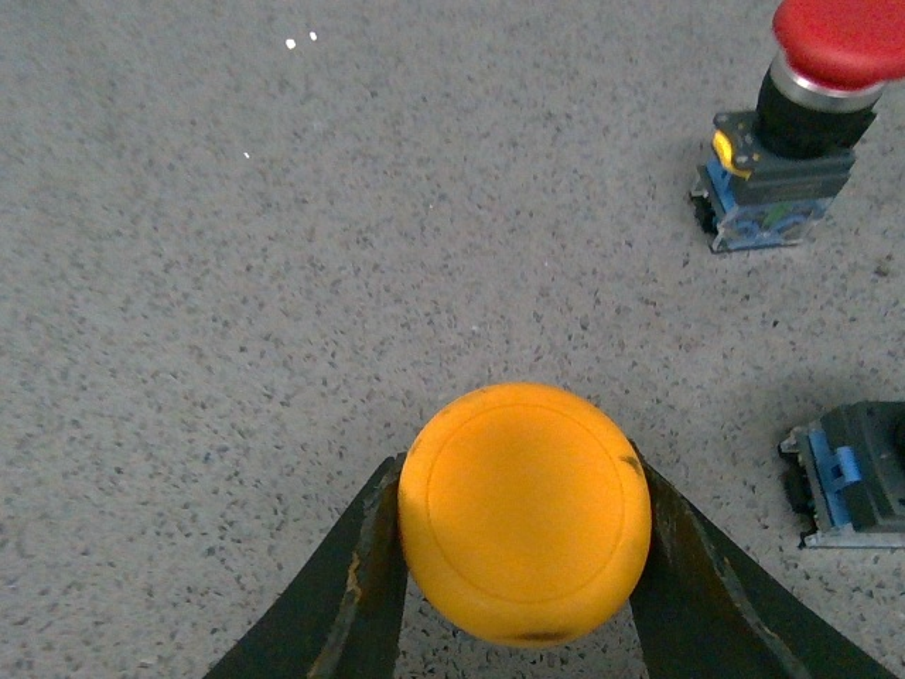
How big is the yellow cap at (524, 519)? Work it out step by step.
Physical size ≈ 3.8 cm
Endpoints: (524, 384), (524, 645)
Apparent size = 645 - 384 = 261 px
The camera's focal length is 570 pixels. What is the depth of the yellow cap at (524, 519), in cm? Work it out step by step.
Depth = focal length × physical size / apparent size = 570 × 3.8 / 261 = 8.3 cm
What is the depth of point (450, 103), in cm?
24.4
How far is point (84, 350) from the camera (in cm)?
19.2
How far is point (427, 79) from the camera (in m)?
0.253
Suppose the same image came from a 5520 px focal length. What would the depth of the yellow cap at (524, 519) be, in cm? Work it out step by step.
Depth = focal length × physical size / apparent size = 5520 × 3.8 / 261 = 80.4 cm
